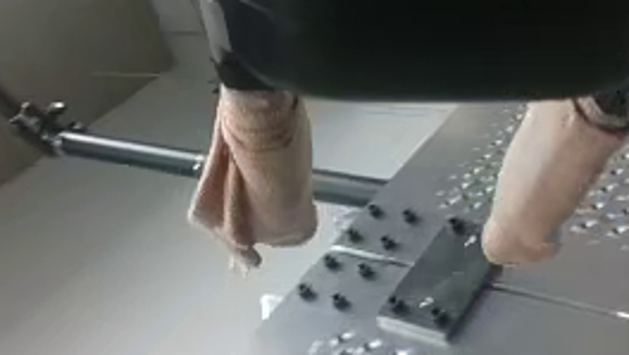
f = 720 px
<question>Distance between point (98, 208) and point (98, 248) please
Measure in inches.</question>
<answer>9.9</answer>
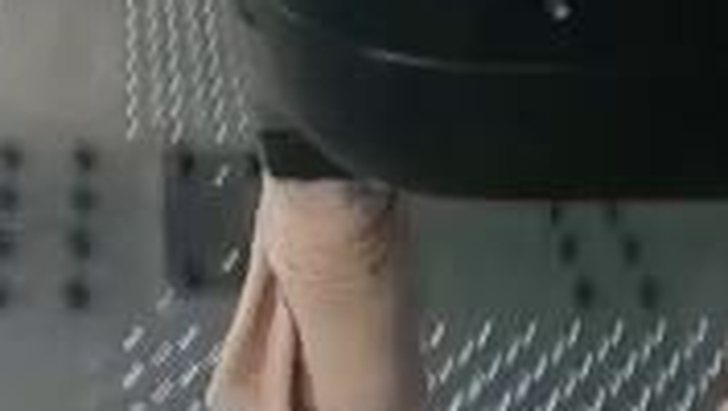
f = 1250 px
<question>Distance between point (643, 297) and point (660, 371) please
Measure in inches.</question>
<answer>1.9</answer>
